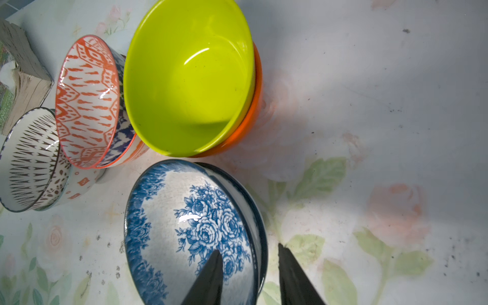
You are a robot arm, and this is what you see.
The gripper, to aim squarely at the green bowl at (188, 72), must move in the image up.
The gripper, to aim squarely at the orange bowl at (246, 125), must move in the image up.
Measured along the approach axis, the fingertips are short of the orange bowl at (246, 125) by 6.4 centimetres.
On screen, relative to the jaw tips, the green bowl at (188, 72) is higher.
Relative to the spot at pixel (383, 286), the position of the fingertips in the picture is higher.
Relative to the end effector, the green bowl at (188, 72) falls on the left.
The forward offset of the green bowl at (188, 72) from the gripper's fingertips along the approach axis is 11.4 centimetres.
